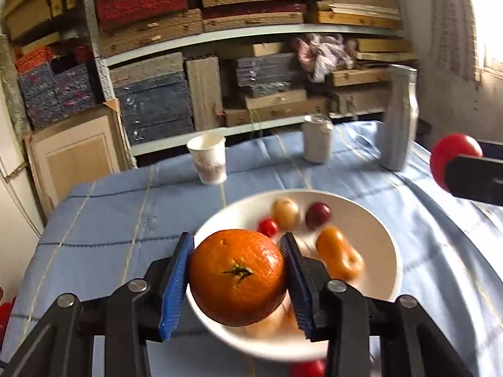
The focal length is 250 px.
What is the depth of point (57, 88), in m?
1.083
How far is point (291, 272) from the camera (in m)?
0.094
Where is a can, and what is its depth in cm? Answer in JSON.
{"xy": [317, 140], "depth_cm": 47.3}
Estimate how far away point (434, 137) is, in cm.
125.2
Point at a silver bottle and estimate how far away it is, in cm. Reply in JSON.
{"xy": [398, 117], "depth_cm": 38.7}
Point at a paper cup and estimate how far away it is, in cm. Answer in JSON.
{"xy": [207, 158], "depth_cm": 45.4}
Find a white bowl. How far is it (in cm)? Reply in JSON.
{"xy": [388, 247], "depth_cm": 24.8}
